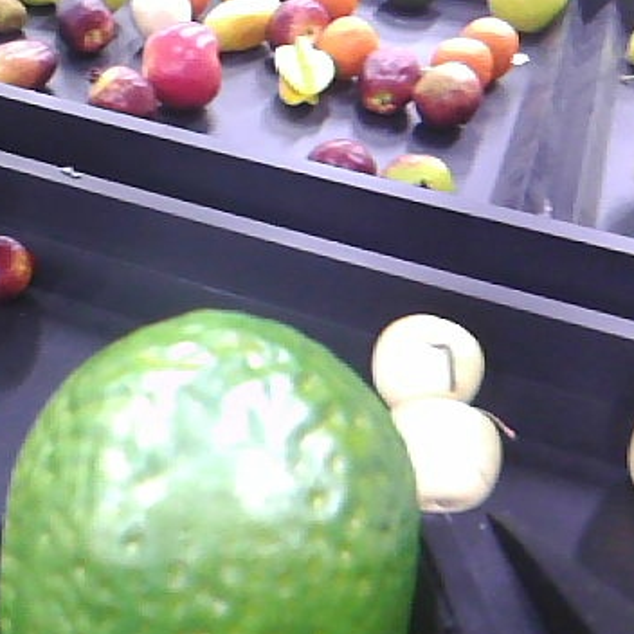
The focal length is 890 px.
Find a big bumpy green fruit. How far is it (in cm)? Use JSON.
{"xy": [213, 528], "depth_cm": 10.5}
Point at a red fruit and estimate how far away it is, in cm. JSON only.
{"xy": [181, 54], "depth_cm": 101.4}
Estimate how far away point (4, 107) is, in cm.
93.9
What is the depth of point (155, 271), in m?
0.842
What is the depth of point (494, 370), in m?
0.758
